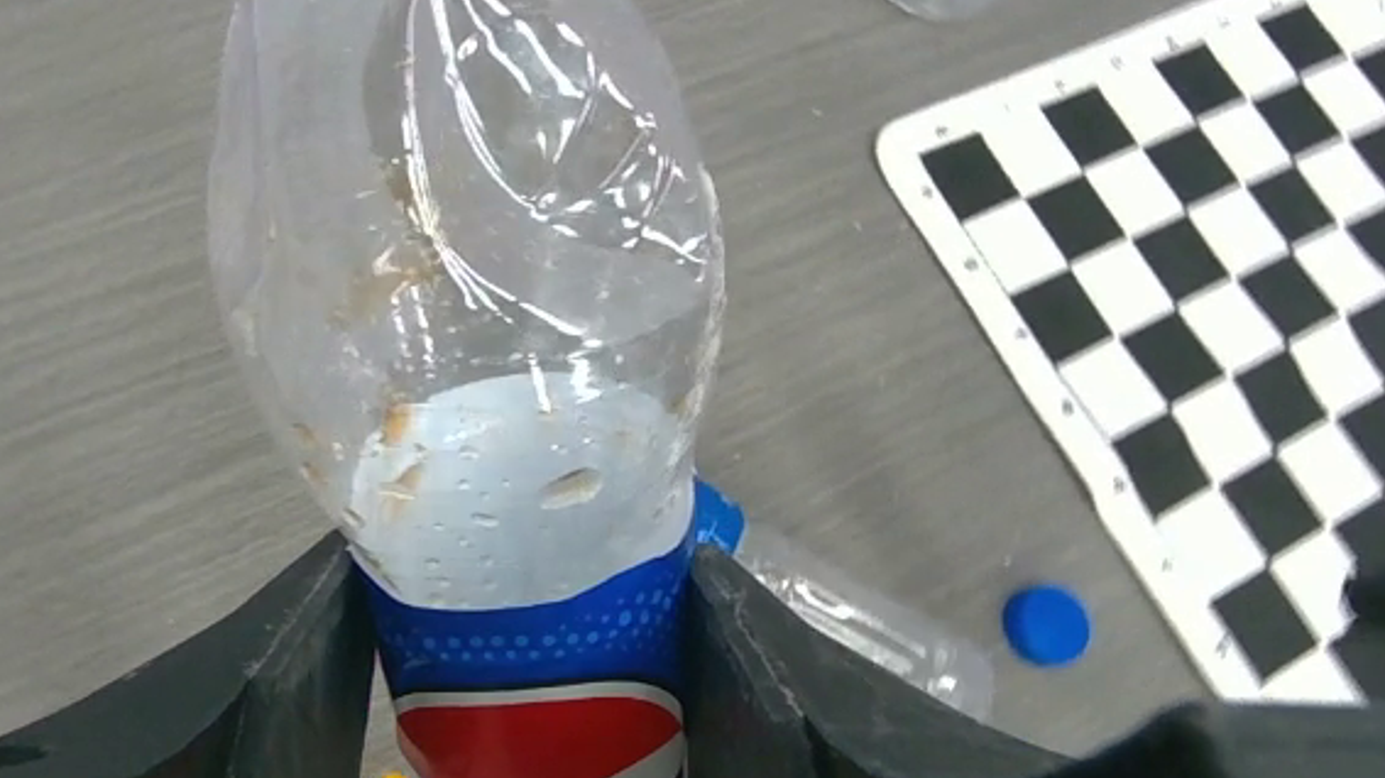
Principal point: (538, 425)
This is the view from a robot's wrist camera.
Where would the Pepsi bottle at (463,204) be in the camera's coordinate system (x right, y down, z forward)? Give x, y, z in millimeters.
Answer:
(-7, -21, 99)
